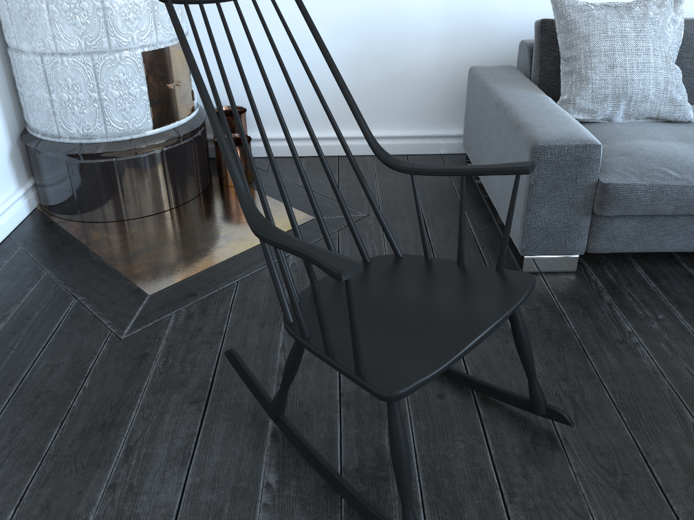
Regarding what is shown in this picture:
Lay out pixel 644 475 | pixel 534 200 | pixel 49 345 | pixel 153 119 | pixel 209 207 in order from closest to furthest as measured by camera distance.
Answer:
pixel 644 475, pixel 49 345, pixel 534 200, pixel 153 119, pixel 209 207

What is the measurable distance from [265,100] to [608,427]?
2.10 m

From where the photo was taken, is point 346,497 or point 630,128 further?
point 630,128

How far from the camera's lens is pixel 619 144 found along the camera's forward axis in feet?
6.80

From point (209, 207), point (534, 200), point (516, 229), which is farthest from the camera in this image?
point (209, 207)

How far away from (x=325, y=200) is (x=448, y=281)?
4.20ft

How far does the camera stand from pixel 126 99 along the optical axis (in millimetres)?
2259

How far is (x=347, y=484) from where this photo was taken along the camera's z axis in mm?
1350

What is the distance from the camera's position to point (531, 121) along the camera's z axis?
200 cm

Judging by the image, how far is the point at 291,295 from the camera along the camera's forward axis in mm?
1237

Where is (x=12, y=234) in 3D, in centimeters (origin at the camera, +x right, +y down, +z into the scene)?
(-131, -10, 239)

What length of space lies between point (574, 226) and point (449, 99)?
1.18 meters

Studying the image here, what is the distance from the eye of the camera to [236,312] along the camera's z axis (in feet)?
6.35

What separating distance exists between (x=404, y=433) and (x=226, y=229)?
1444 millimetres

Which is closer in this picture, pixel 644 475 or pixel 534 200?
pixel 644 475

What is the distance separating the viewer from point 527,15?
2.72 m

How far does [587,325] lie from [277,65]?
1.82 m

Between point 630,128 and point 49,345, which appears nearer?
point 49,345

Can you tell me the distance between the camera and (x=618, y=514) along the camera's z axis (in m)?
1.33

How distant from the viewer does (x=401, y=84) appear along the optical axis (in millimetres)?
2879

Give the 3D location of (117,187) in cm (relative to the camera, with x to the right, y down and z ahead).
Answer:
(-91, -29, 239)

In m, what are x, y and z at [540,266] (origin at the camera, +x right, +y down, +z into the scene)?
(0.66, 0.02, 2.09)

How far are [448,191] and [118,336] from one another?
4.90ft
